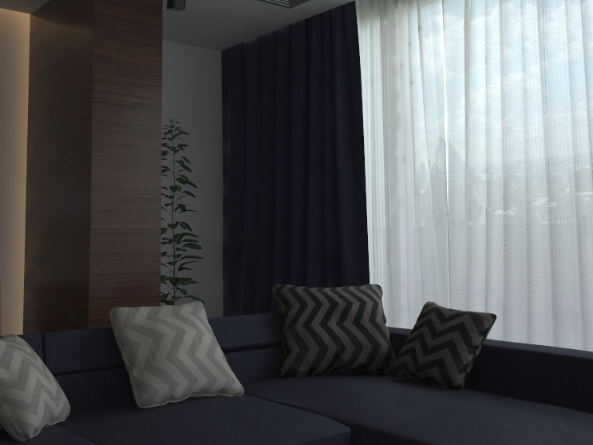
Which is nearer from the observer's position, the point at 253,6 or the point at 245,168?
the point at 253,6

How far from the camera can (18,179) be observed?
15.8 feet

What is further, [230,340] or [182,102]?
[182,102]

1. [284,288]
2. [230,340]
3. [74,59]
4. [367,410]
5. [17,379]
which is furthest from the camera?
[74,59]

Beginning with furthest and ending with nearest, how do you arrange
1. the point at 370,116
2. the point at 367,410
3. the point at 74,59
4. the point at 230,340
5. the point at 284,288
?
the point at 370,116 → the point at 74,59 → the point at 284,288 → the point at 230,340 → the point at 367,410

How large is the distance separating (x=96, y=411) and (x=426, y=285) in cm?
218

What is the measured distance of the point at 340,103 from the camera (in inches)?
187

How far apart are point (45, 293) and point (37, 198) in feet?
2.08

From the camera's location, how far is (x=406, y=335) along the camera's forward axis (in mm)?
3563

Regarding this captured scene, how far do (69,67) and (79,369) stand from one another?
6.92ft

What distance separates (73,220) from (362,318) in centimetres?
180

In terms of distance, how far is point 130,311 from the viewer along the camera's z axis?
297 centimetres

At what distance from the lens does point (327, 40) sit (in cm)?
485

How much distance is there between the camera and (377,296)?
370 centimetres

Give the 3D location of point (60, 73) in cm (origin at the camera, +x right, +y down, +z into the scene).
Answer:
(-148, -93, 433)

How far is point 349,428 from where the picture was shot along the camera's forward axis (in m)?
2.62

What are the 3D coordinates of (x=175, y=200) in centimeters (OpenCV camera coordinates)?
(-95, -18, 551)

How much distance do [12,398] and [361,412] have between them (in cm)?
126

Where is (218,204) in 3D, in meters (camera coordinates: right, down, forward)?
(-0.64, -0.15, 5.77)

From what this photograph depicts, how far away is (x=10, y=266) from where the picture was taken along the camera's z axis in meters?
4.79

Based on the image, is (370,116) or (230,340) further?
(370,116)

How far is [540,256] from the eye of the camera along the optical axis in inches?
148

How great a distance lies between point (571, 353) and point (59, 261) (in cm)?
290
